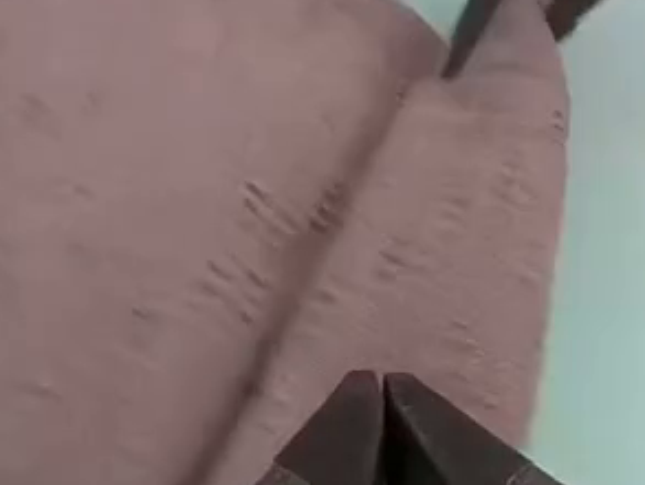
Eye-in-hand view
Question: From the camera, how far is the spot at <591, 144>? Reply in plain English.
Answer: Its depth is about 29.9 cm.

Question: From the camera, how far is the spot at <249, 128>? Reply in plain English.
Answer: Its depth is about 23.5 cm.

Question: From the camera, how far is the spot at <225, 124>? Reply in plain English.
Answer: Its depth is about 23.3 cm.

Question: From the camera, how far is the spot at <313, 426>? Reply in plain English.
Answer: Its depth is about 8.4 cm.

